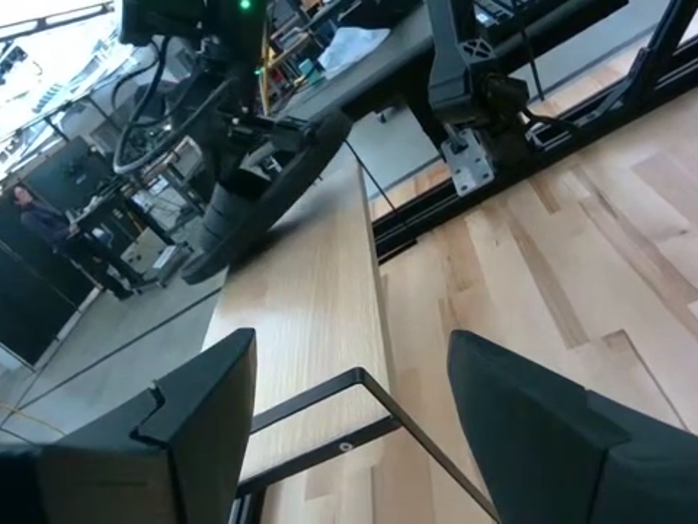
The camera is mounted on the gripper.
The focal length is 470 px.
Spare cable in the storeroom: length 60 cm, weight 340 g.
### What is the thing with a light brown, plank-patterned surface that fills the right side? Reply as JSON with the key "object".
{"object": "wooden tabletop"}

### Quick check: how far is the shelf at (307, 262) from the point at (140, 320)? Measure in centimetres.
Roughly 387.4 centimeters

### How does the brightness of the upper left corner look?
The upper left corner is very bright and looks washed out.

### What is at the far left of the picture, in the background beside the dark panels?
It is a person in dark clothes.

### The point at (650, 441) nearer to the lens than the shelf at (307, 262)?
Yes

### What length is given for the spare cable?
60 cm

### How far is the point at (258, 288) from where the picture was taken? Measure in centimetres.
Roughly 47.5 centimeters

